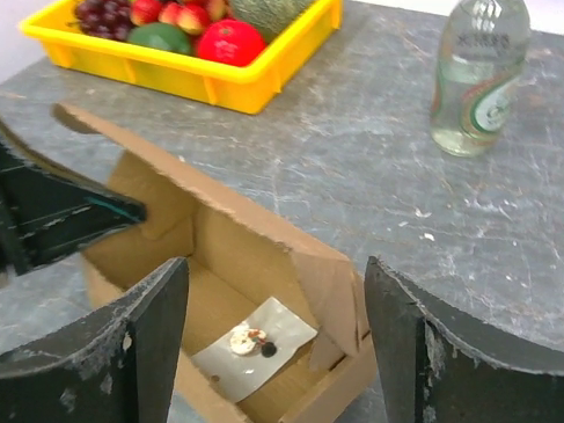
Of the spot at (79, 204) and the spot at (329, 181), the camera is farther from the spot at (329, 181).
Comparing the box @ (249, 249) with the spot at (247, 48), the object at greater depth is the spot at (247, 48).
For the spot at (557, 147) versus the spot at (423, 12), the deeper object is the spot at (423, 12).
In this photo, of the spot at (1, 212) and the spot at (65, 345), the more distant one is the spot at (1, 212).
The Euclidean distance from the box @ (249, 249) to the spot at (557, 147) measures 29.7 cm.
